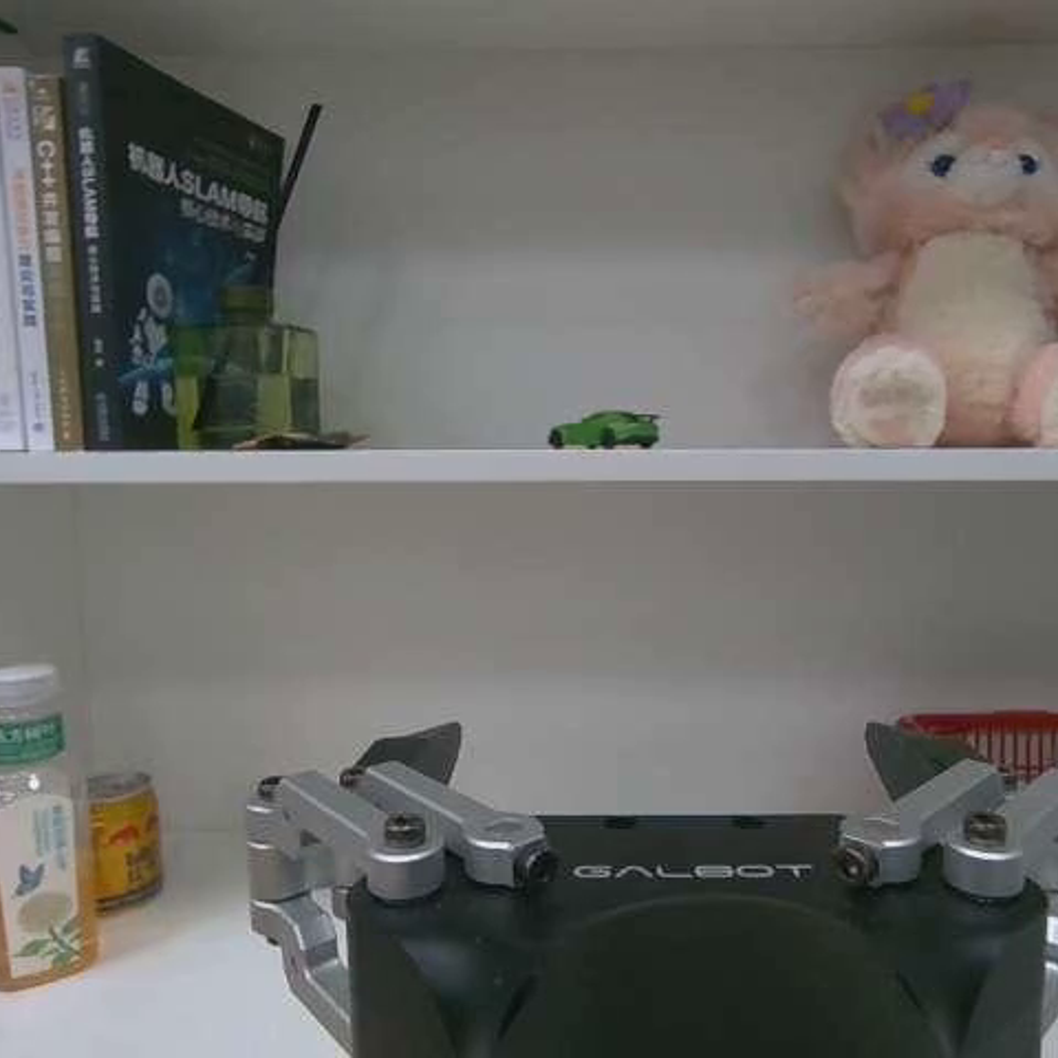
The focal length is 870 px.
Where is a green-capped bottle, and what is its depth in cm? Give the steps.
Location: (29, 827)
Edge pixels: (21, 667), (45, 983)
Apparent size = √((45 - 21)² + (983 - 667)²) = 317 px
Real size ≈ 20.8 cm
Distance from the camera = focal length × real size / apparent size = 870 × 20.8 / 317 = 57.1 cm
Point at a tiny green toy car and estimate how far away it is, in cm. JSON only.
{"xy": [607, 430], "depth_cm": 55.1}
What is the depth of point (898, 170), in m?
0.628
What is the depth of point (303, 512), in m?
0.750
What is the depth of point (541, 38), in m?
0.673
